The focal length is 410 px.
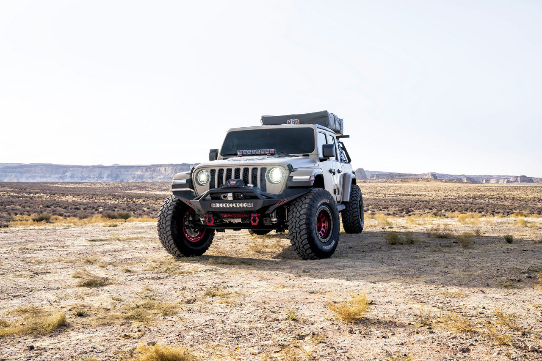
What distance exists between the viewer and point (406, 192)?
72250mm

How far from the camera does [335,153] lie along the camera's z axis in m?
10.0

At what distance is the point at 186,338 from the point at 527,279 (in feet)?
15.3

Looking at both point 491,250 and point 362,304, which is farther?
point 491,250

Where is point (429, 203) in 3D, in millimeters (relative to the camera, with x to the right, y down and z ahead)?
(17571, 2517, 45844)

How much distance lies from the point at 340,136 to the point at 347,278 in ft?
23.7

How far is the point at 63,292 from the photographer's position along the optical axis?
543 cm

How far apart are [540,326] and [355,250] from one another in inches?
207

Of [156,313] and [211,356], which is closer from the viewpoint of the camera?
[211,356]

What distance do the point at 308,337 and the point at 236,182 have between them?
4071 mm

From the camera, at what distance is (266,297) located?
495 centimetres

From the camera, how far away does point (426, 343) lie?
3.35 meters

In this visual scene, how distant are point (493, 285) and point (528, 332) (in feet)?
6.42

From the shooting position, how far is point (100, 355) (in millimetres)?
3281

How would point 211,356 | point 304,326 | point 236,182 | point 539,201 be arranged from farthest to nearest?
point 539,201 > point 236,182 > point 304,326 > point 211,356

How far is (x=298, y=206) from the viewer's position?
719 centimetres

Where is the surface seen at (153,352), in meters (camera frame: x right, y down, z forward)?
(-0.89, 1.30, 3.12)

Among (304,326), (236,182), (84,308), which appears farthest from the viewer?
(236,182)

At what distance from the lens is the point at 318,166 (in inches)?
334

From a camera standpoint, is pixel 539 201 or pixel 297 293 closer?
pixel 297 293

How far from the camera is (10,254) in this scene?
8.82 metres

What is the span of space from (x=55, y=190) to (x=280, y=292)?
8571 centimetres

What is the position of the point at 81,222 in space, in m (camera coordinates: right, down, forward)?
(-9.05, 2.02, 19.75)
